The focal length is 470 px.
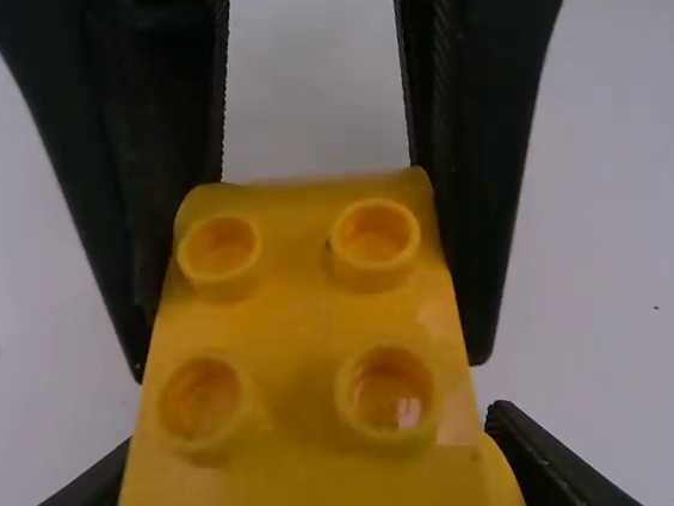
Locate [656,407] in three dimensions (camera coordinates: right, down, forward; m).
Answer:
(0.073, 0.035, 0.105)

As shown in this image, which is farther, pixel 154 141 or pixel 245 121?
pixel 245 121

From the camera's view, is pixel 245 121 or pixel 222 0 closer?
pixel 222 0

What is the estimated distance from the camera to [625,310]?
0.118 metres

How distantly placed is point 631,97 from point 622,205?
0.054m

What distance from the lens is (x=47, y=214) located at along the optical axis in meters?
0.141

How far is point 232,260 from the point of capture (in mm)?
62

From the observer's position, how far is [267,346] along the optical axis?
0.179 feet

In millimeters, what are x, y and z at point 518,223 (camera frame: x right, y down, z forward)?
(52, -8, 135)

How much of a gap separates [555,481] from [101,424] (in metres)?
0.094

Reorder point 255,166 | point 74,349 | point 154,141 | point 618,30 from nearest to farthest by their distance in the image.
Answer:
point 154,141, point 74,349, point 255,166, point 618,30

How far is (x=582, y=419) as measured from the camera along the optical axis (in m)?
0.103

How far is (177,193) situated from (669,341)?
119 millimetres

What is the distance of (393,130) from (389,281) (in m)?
0.112

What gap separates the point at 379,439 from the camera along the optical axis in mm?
47

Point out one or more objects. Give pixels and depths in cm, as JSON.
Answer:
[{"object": "block", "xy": [302, 329], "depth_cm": 5.5}]

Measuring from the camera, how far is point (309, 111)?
16.5 centimetres

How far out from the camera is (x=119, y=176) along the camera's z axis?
0.054 meters
